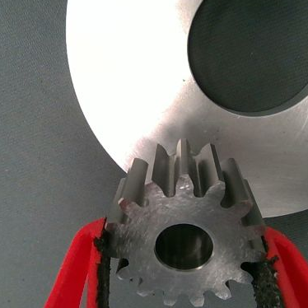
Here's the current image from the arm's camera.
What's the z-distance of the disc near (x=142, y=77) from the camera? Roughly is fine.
0.11m

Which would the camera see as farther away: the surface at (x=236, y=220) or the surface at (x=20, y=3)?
the surface at (x=20, y=3)

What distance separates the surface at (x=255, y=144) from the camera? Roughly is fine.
0.12m

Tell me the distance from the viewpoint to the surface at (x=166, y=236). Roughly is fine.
0.09m

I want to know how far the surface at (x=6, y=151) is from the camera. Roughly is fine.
0.13m

